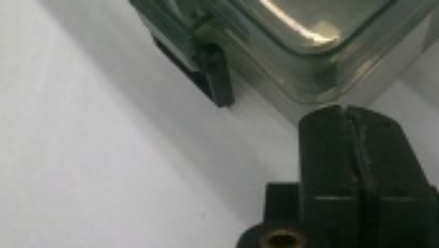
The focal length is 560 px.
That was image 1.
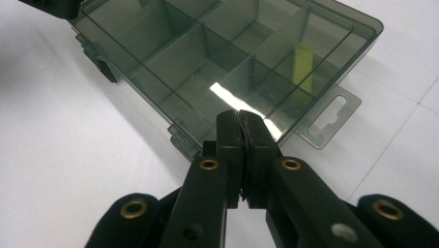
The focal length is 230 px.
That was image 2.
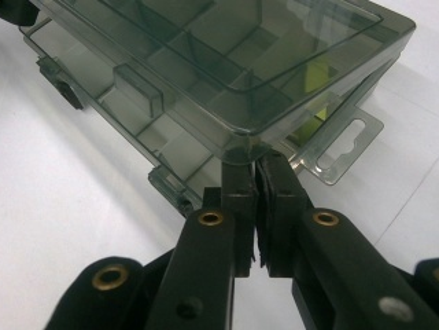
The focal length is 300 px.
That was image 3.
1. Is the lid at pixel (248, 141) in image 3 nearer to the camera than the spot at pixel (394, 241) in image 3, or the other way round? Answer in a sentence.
It looks like the lid at pixel (248, 141) in image 3 is nearer.
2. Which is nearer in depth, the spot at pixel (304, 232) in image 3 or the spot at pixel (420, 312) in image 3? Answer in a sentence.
I'd say the spot at pixel (420, 312) in image 3.
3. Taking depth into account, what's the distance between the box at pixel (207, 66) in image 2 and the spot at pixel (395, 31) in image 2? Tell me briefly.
Somewhere around 0.163m.
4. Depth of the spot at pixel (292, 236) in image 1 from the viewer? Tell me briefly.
Roughly 0.070m from the viewpoint.
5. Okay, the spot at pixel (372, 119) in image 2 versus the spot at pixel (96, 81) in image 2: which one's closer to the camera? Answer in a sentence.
The spot at pixel (372, 119) in image 2 is nearer the lens.
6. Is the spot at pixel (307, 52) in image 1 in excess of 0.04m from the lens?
yep
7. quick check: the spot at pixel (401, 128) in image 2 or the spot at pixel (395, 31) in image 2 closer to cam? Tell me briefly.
the spot at pixel (401, 128) in image 2
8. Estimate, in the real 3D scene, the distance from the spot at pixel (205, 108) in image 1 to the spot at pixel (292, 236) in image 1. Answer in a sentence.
I get 0.079m.
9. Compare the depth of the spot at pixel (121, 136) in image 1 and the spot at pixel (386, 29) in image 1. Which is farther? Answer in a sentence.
The spot at pixel (121, 136) in image 1 is deeper.
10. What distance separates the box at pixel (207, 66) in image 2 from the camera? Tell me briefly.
0.194m from the camera.
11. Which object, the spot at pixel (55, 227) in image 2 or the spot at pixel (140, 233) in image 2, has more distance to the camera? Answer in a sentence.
That would be the spot at pixel (55, 227) in image 2.
